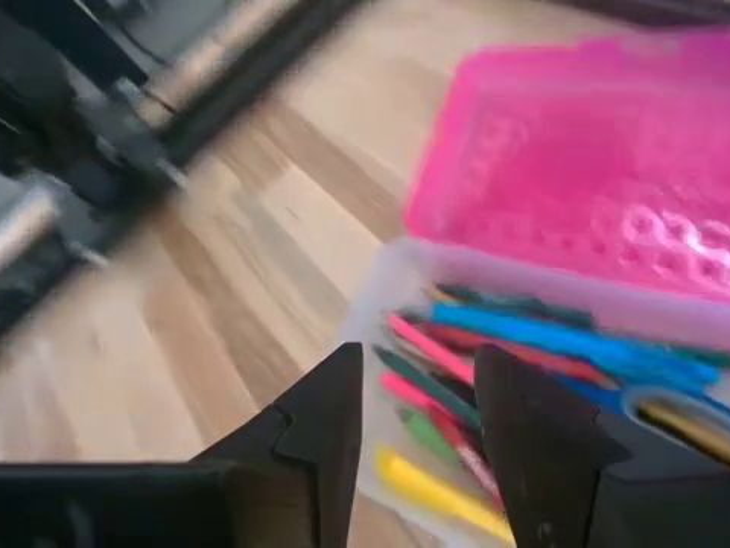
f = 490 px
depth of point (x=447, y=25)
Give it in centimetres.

41.8 centimetres

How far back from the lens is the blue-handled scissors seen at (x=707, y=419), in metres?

0.196 metres

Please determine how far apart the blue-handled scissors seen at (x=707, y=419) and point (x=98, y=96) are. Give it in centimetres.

52.6 centimetres

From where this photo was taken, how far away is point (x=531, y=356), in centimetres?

23.9 centimetres

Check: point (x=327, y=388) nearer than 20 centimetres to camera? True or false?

true

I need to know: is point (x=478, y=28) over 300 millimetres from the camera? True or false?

true

